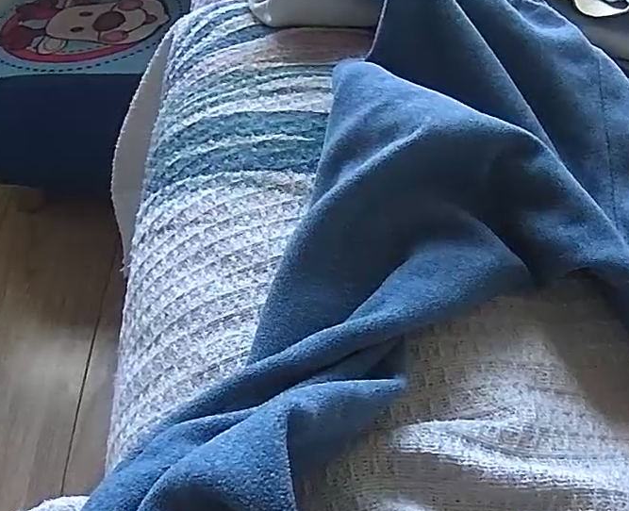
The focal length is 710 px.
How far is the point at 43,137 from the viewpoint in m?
0.719

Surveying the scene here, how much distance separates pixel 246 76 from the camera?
1.205 feet

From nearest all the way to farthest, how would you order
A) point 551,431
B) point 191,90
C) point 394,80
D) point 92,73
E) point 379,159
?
point 551,431 → point 379,159 → point 394,80 → point 191,90 → point 92,73

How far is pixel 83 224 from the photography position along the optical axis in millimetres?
833

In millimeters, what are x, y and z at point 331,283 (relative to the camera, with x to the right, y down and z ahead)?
(6, 9, 242)

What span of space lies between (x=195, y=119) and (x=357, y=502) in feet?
0.752

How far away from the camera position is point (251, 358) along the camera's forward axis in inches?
9.10

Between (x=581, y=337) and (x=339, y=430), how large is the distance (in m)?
0.123

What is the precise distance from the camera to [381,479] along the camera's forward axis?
0.664 feet

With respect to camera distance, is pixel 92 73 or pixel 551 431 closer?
pixel 551 431

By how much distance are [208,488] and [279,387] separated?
68mm

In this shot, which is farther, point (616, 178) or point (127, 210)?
point (127, 210)

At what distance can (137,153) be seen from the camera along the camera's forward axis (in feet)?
1.777

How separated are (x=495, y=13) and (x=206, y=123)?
0.515ft

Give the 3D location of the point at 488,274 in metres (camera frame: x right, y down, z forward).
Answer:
(0.062, 0.006, 0.248)

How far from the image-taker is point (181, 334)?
0.895ft

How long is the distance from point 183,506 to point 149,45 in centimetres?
64.4

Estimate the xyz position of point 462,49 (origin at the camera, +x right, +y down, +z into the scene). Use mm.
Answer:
(71, -100, 325)

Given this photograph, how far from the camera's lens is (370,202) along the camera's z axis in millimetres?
252

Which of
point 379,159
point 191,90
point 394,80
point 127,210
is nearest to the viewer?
point 379,159

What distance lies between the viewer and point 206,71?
0.387 meters
